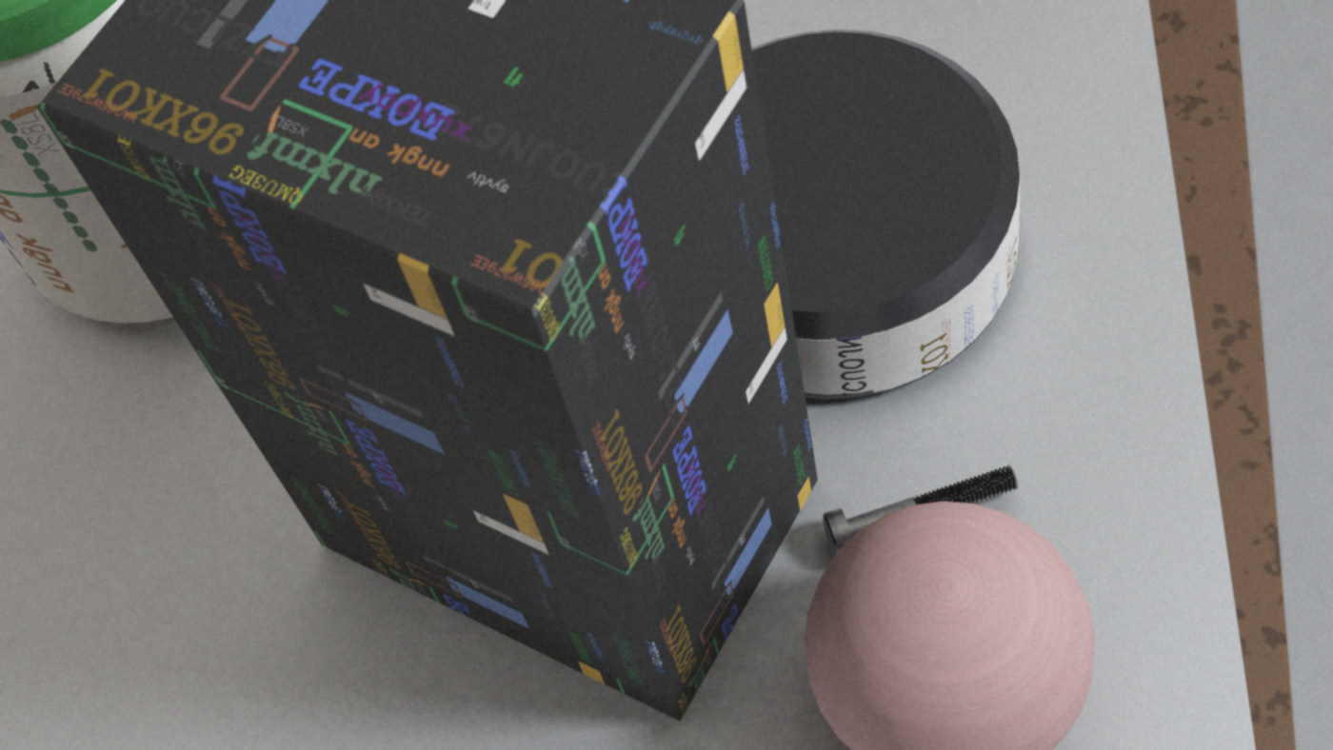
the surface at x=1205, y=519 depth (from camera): 43.9 cm
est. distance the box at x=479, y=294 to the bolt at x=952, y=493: 17.6 cm
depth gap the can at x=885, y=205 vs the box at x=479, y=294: 15.4 cm
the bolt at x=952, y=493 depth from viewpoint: 44.2 cm
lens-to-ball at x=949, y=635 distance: 37.5 cm
